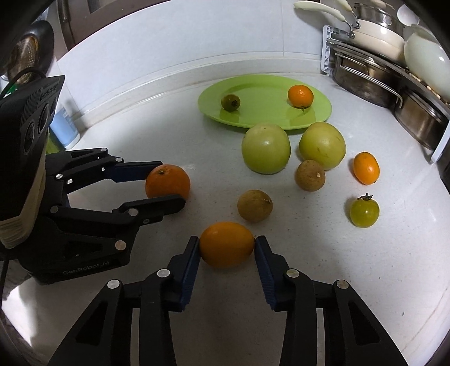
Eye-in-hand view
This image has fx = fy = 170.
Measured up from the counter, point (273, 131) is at 4 cm.
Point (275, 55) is 5 cm above the counter.
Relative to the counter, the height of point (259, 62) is 3 cm.
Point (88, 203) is 0 cm above the counter.
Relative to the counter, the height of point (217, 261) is 2 cm.
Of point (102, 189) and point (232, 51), point (232, 51) is higher.
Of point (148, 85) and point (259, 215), point (259, 215) is lower.
